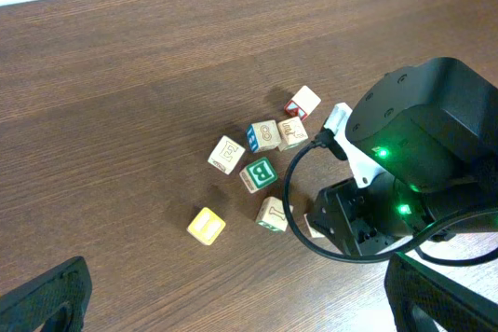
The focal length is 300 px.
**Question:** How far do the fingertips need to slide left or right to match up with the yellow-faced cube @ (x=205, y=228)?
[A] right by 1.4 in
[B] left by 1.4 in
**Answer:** B

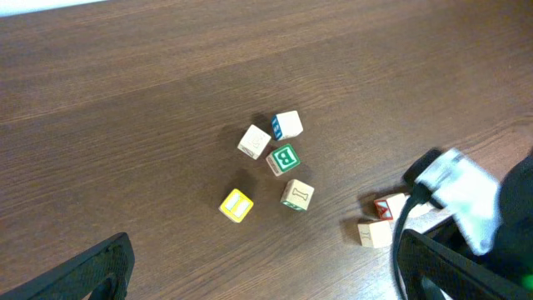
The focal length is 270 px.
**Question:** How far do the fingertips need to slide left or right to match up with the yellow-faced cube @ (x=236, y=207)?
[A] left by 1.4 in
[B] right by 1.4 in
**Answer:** A

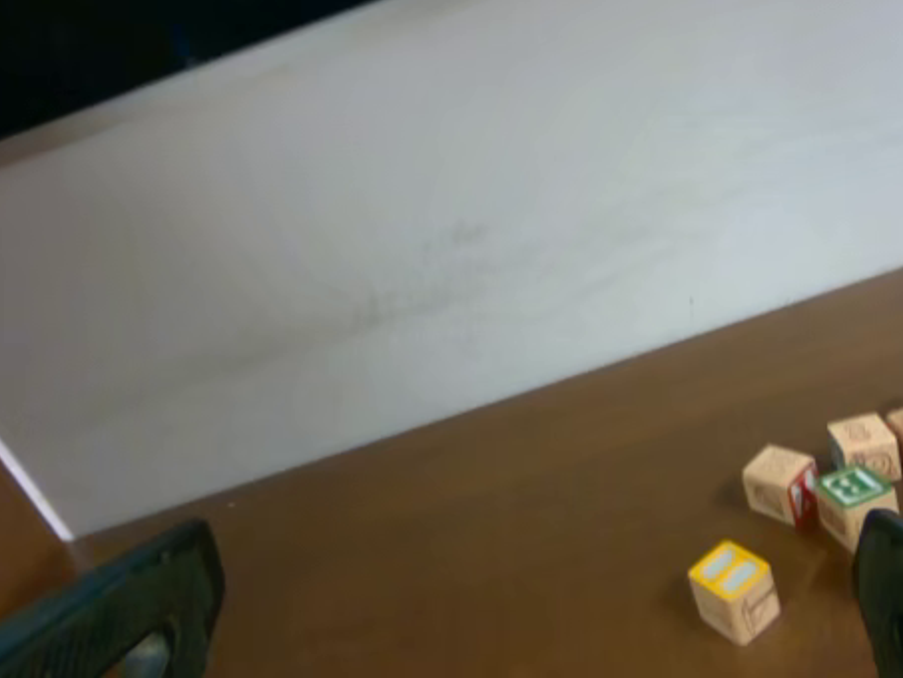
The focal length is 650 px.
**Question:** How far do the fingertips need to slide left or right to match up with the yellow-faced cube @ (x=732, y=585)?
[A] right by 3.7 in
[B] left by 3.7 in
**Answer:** A

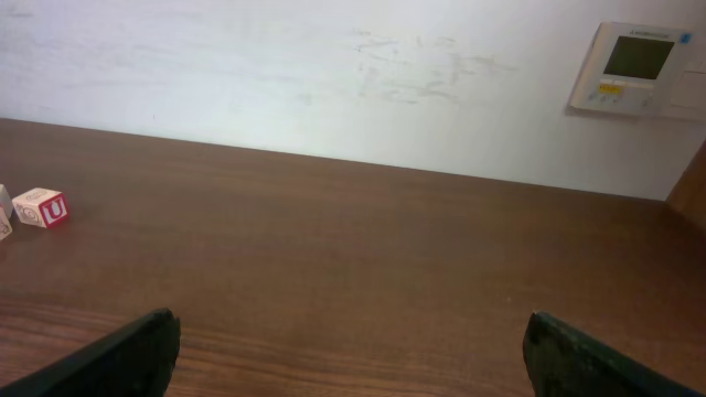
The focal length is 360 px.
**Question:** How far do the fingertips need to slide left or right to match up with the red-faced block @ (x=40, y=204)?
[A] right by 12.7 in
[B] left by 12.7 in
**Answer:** B

